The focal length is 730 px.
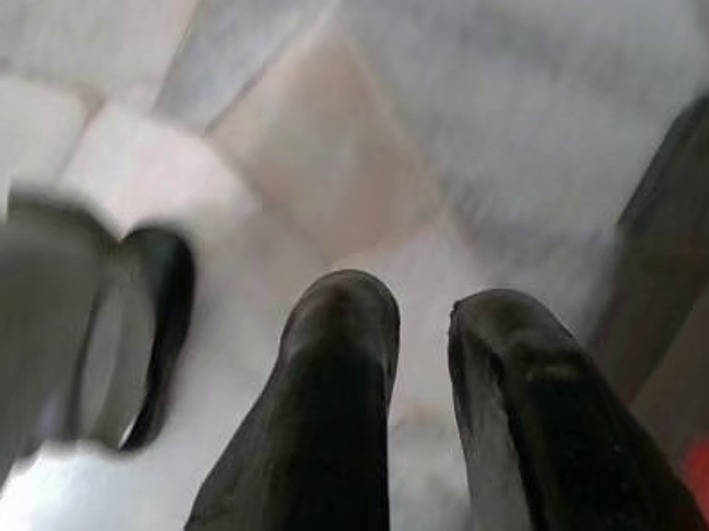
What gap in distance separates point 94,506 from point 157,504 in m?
0.05

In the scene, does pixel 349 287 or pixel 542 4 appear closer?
pixel 349 287

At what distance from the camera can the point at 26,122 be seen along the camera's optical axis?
1.949ft

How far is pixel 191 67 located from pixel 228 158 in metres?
0.08

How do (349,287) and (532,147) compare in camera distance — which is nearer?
(349,287)

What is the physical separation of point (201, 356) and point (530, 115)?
1.171 feet

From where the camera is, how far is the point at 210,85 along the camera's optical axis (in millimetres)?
607

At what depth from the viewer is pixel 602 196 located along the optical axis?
0.65 metres

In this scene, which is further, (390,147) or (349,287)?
(390,147)

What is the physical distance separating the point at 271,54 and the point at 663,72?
1.153 ft

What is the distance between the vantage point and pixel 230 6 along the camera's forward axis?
23.79 inches

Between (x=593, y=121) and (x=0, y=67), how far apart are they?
1.651 ft

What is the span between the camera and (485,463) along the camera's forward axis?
0.256 ft

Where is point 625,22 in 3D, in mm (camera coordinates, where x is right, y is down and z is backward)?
(242, -217, -638)

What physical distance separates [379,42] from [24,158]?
310 millimetres

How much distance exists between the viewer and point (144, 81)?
60.1cm

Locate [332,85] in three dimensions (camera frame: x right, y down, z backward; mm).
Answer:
(-18, -153, -616)

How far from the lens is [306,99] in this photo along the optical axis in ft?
2.02

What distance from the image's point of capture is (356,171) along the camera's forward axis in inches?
24.69

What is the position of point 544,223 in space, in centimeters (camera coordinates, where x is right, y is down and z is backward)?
(17.2, -3.8, -64.9)

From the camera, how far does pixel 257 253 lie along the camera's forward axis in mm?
623
